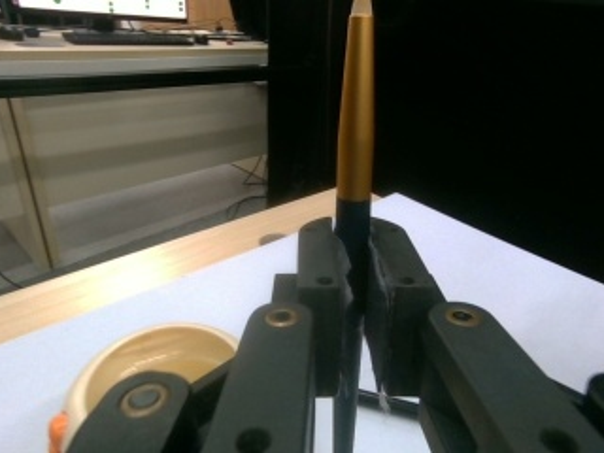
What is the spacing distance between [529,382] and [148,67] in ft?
4.168

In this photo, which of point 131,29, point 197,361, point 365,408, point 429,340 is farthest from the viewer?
point 131,29

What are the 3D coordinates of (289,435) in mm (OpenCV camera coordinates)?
(-1, 25, 48)

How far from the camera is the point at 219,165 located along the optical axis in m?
1.972

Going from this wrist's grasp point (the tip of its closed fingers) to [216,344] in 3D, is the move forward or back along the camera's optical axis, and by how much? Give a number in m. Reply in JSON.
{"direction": "forward", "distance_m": 0.131}

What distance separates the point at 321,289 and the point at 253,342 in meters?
0.018

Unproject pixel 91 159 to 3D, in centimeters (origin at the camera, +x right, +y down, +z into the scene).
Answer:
(-72.5, -23.1, 142.0)

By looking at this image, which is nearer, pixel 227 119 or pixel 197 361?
pixel 197 361

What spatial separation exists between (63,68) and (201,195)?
3.231 feet

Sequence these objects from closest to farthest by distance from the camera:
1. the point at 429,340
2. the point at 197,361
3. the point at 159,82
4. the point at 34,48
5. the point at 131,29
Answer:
the point at 429,340 < the point at 197,361 < the point at 159,82 < the point at 34,48 < the point at 131,29

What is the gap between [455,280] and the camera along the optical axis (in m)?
0.484

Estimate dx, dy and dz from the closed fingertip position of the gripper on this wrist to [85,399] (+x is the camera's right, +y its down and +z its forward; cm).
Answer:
(-11.6, 7.6, 8.6)

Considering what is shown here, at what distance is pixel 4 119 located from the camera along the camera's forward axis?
1191 millimetres

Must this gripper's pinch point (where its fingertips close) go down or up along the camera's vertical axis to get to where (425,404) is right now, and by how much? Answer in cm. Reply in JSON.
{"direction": "down", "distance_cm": 2.6}

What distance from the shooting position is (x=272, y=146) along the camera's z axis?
1.459m

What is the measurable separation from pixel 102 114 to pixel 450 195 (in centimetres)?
115.7

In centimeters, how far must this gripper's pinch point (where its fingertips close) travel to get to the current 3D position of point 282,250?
40.0

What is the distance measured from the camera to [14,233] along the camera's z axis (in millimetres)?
1385

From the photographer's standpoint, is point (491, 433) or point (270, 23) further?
point (270, 23)

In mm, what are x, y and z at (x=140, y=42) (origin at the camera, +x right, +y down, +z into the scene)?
(-574, -656, 1461)

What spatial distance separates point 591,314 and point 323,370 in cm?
49.1

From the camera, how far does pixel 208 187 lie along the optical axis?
1.967 meters

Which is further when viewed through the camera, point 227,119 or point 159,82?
point 227,119

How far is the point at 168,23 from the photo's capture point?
181.1 cm

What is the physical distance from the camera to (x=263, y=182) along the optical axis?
218.4 centimetres

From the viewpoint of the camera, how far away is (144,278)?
0.469 m

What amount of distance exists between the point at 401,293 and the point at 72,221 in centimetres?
171.8
